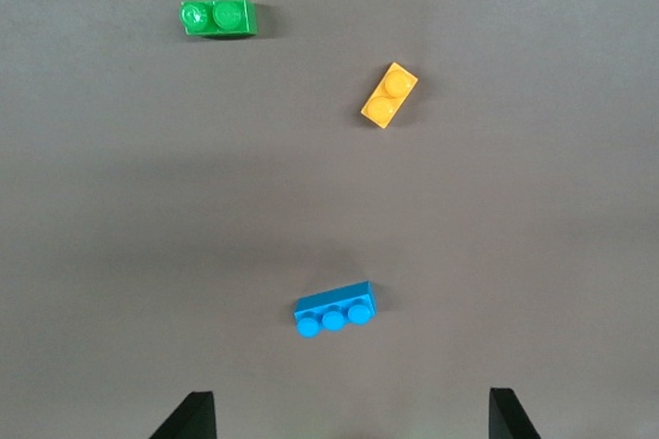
If the green two-stud brick located at 221,17 and the yellow block located at 397,83 were packed into a tray keeping their left-to-right order from the photo, which end would the green two-stud brick located at 221,17 go in, right or left?
Answer: left
After mirroring the image horizontally, which of the two has the smaller x coordinate, the yellow block located at 397,83 or the green two-stud brick located at 221,17?
Answer: the yellow block
Rotate this image 180 degrees: would the green two-stud brick located at 221,17 then appear lower than the yellow block located at 397,83?
Answer: yes
